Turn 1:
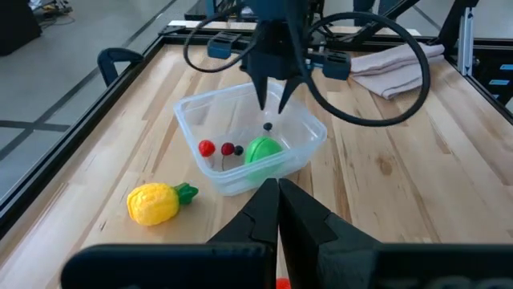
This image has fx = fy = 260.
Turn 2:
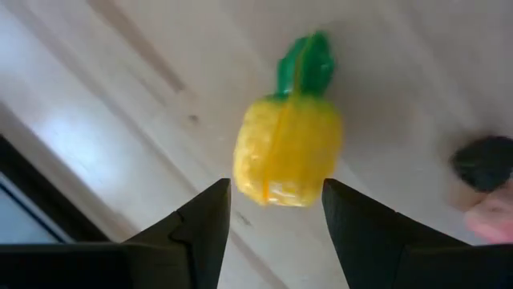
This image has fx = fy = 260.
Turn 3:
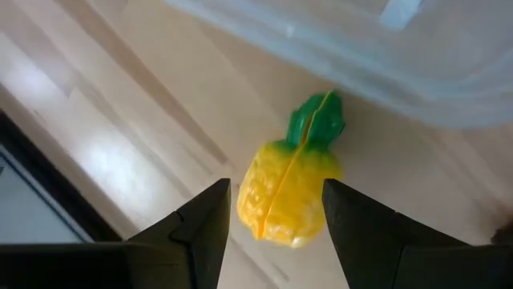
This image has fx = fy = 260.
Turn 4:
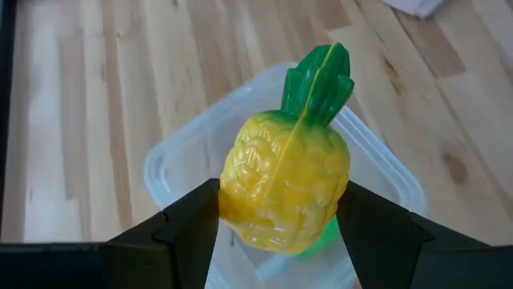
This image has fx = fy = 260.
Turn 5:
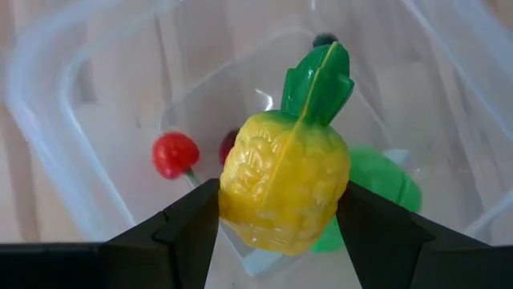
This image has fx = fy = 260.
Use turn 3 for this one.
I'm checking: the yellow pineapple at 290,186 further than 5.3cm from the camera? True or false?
True
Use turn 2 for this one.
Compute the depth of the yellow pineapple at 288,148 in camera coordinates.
10.7cm
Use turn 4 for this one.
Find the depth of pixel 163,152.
28.9cm
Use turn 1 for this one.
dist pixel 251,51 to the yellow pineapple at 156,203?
20.8cm
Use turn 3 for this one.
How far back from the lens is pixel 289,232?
11.7cm
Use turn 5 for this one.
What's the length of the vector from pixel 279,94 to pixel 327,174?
9.2cm
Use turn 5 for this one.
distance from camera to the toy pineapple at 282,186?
8.2cm
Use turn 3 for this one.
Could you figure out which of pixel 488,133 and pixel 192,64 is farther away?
Pixel 192,64
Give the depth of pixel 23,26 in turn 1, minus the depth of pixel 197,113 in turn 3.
291.4cm
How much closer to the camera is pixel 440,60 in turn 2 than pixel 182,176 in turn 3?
7.0cm
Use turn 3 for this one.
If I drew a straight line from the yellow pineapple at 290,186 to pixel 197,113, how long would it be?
8.3cm
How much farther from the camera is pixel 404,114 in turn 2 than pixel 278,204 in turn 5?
4.6cm
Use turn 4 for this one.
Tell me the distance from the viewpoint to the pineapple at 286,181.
8.3cm
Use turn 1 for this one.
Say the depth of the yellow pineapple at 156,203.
29.0cm
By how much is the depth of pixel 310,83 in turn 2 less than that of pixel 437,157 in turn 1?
27.9cm
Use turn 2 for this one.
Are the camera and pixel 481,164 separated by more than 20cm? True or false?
False
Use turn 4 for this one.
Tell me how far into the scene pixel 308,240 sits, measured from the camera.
9.1cm
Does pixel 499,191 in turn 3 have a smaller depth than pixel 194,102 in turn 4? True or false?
True
